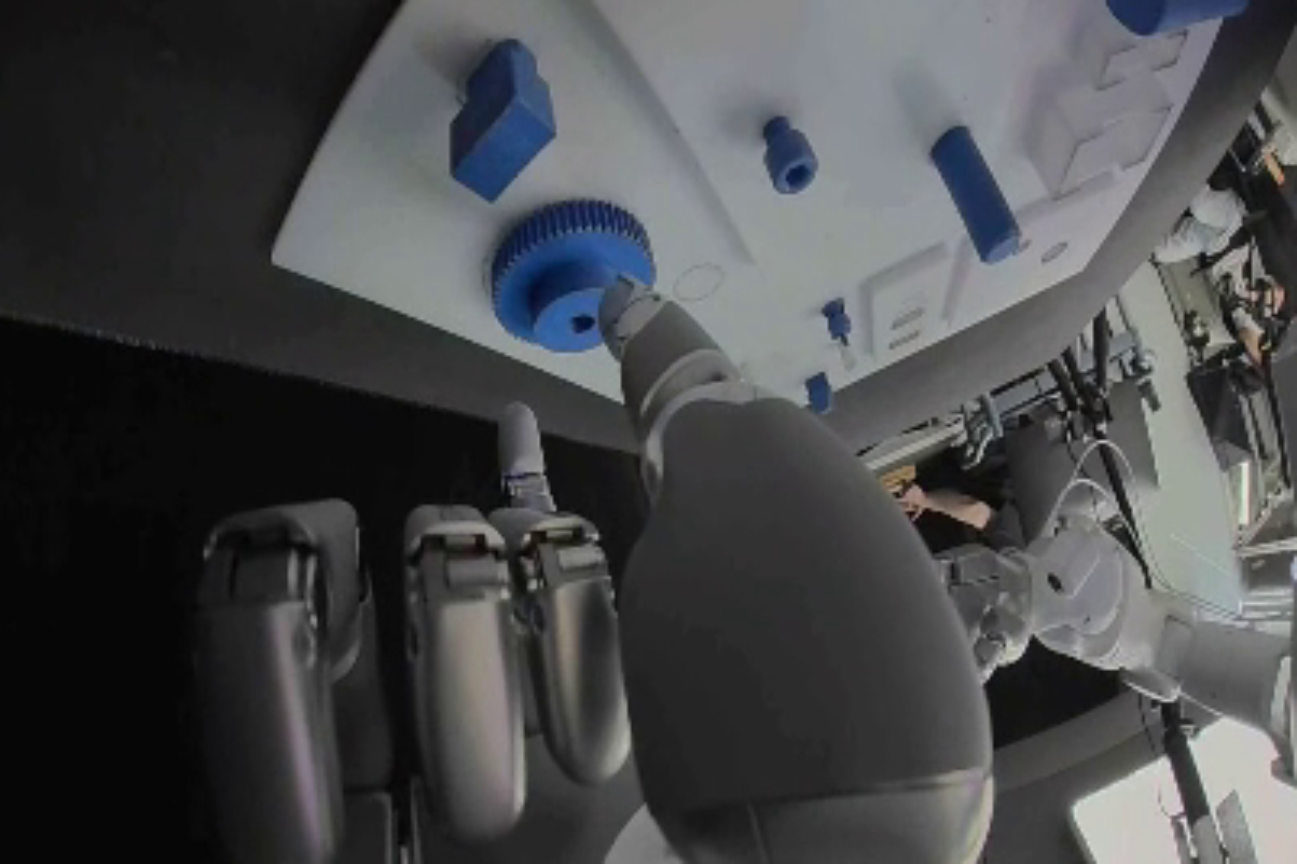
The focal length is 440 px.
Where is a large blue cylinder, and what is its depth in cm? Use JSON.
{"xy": [991, 224], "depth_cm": 10.1}
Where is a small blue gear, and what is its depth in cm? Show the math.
Location: (554, 270)
Endpoints: (514, 331), (624, 208)
Span in the image = √((624 − 514)² + (331 − 208)²) = 165 px
Real span ≈ 5.3 cm
Depth = focal length × real span / span in the image = 440 × 5.3 / 165 = 14.1 cm
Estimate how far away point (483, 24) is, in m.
0.071
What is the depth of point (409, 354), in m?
0.170
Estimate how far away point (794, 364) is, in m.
0.292
